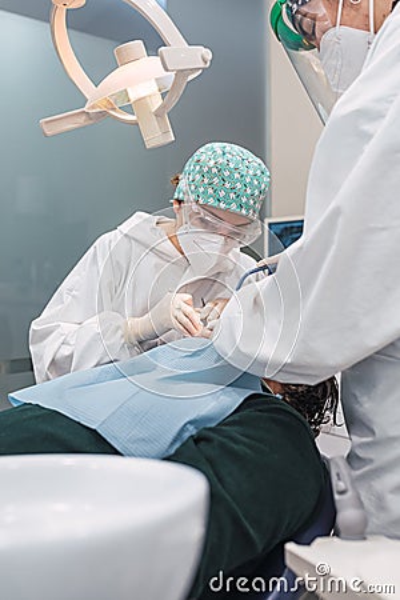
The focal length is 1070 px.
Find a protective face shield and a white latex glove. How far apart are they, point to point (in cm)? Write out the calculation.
Protective face shield: at (219, 226), depth ≈ 228.1 cm
White latex glove: at (166, 319), depth ≈ 218.2 cm
Offset in the image plane ≈ 22.6 cm
Depth offset = 228.1 − 218.2 = 9.9 cm
Straight-line distance = √(offset in the image plane² + depth offset²) = √(22.6² + 9.9²) = 24.7 cm
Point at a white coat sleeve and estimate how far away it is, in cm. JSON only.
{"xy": [79, 322], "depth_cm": 278.3}
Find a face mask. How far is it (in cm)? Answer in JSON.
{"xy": [344, 55], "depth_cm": 220.0}
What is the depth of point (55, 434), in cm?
198.8
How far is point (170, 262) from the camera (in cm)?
225.7
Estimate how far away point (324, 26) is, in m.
2.255
